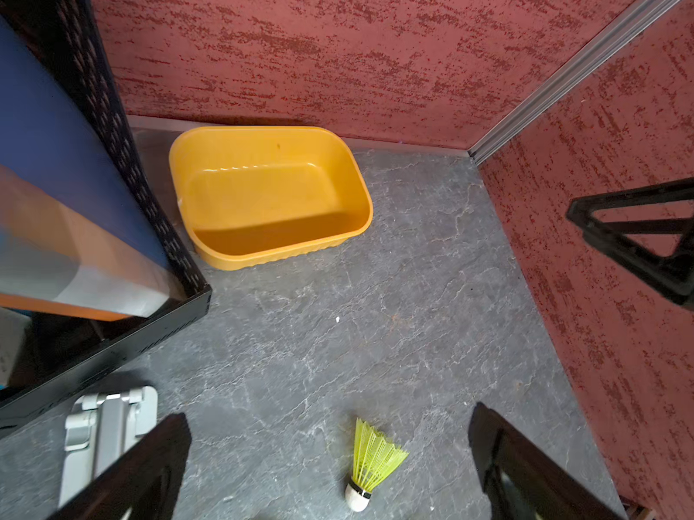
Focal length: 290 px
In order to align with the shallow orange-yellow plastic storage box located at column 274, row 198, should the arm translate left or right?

Left.

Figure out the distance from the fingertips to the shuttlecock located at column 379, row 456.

272 millimetres.

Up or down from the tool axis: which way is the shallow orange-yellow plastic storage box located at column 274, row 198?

Down.

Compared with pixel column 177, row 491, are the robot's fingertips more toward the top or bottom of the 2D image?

Top.

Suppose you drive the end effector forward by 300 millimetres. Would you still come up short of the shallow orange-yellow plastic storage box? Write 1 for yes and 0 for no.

1

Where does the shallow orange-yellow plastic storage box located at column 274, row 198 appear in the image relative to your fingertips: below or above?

Above.

